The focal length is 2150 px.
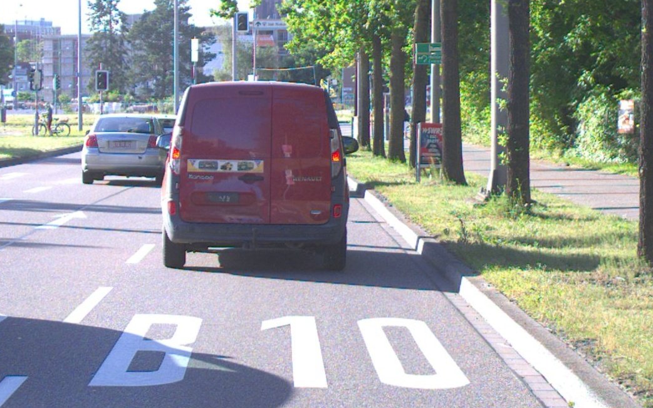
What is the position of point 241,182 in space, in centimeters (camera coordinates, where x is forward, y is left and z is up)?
(1936, 77, 20)

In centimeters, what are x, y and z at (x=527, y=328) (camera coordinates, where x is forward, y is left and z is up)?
(1418, -133, -81)

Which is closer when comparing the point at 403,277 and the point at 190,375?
the point at 190,375

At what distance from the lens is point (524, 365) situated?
12.7 meters

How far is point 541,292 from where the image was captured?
1576 centimetres

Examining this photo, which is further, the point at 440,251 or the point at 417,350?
the point at 440,251

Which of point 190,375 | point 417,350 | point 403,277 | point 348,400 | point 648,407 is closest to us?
point 648,407

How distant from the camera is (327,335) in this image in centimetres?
1413

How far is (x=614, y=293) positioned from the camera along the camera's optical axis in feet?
51.2

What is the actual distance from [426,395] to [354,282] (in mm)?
7202

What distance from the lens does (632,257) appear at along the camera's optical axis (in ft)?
62.9

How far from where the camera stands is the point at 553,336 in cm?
1302

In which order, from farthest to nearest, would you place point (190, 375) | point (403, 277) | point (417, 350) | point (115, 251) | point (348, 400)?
point (115, 251) > point (403, 277) > point (417, 350) > point (190, 375) > point (348, 400)

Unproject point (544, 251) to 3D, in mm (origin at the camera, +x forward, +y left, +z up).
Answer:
(19979, -2028, -432)

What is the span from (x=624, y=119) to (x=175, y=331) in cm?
4248

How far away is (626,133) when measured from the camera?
5533 centimetres

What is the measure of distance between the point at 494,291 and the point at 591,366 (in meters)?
4.91

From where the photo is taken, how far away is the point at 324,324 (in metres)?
14.8

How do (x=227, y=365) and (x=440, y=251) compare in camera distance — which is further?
(x=440, y=251)

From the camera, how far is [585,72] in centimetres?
5973

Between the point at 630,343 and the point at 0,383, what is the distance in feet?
11.8

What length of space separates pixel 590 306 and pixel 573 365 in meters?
2.59

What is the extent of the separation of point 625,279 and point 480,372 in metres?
4.88
